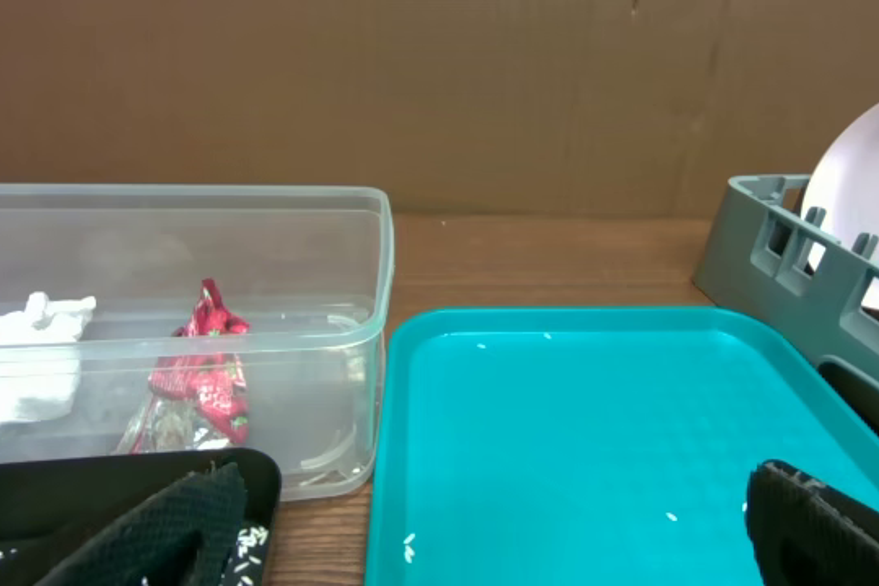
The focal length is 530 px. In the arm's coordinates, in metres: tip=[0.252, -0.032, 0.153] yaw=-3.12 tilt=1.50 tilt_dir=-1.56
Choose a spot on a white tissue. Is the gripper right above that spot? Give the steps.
White tissue: at (25, 388)
Where the gripper would land: below the picture
Gap right in the picture: about -0.188 m
Gap up in the picture: about 0.101 m
Picture right, in the arm's axes = (cos(yaw), sin(yaw)) = (cos(-3.12), sin(-3.12)) = (-1.000, -0.022)
Picture up, in the arm's axes = (-sin(yaw), cos(yaw)) = (0.022, -1.000)
Move = gap right * picture right + gap up * picture up = -0.188 * (-1.000, -0.022) + 0.101 * (0.022, -1.000) = (0.190, -0.097) m
Goal = tip + move = (0.252, -0.032) + (0.190, -0.097) = (0.442, -0.129) m
Distance to move = sqrt(0.190^2 + (-0.097)^2) = 0.213 m
Lined up (within 0.02 m)? 0.213 >= 0.02, so no
